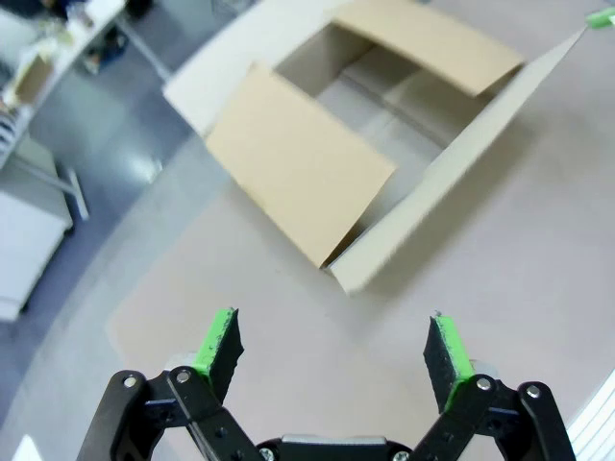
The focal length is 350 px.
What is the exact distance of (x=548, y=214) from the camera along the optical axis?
37.9cm

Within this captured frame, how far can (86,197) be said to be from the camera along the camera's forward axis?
1965 mm

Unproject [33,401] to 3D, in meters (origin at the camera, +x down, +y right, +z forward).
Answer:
(1.170, -1.929, 1.687)

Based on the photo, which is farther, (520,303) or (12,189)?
(12,189)

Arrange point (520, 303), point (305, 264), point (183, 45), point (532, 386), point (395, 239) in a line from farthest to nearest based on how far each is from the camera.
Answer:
point (183, 45), point (305, 264), point (520, 303), point (395, 239), point (532, 386)

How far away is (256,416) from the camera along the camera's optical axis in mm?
425

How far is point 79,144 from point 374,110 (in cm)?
253.3

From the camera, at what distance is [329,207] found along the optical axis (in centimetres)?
34.1

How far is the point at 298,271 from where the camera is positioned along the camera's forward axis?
18.36 inches

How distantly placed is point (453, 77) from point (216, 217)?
0.390 m

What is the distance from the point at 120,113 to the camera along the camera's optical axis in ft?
6.877

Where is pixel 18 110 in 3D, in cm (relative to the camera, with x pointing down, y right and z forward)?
(-65.0, -150.4, 127.4)

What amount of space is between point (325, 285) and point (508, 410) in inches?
14.46

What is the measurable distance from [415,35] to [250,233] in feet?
1.163

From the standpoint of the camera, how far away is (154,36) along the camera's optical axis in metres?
2.181

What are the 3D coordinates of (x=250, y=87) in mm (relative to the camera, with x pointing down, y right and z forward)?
(-182, -70, 400)

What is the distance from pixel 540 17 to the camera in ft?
1.491

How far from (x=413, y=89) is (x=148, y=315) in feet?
1.813

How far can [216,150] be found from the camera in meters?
0.425

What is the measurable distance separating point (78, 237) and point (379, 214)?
210.7 centimetres

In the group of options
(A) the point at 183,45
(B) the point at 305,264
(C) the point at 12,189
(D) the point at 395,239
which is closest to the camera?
(D) the point at 395,239

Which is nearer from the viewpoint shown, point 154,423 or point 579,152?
point 154,423
